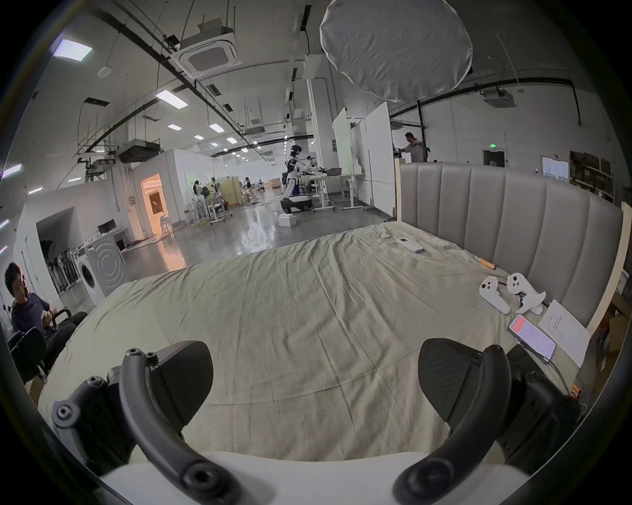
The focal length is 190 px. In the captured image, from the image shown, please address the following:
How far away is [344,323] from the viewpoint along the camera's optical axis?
42.8 cm

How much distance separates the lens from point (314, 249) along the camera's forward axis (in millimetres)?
857

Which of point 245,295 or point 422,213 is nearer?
point 245,295

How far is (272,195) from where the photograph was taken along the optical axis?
652.4 centimetres

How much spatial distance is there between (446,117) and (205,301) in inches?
349.89

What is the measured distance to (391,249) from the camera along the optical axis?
74.4cm

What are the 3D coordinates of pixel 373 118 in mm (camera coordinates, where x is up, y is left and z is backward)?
(2173, -920, -2435)

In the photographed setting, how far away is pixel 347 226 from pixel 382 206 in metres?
0.798

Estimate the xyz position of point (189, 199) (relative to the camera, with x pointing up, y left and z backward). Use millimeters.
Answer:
(1995, 4726, -5768)

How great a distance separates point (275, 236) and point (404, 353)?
2648mm

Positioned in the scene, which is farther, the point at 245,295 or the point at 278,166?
the point at 278,166

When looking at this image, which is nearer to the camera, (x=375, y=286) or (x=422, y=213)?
(x=375, y=286)

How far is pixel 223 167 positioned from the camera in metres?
6.299

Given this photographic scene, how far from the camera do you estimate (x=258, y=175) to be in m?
6.584

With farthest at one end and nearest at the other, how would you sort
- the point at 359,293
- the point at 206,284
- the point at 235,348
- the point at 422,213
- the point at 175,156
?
the point at 175,156, the point at 422,213, the point at 206,284, the point at 359,293, the point at 235,348

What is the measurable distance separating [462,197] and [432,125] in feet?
28.089

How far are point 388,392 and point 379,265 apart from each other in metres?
0.449

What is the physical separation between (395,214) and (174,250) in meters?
4.289

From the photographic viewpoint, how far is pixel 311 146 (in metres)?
6.451

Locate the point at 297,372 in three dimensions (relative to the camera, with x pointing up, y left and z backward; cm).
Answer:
(-23.5, 3.7, -31.9)

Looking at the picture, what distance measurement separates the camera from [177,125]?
14.961 ft

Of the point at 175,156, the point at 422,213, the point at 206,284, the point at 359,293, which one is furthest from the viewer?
the point at 175,156

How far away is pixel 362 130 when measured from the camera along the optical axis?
3006 millimetres
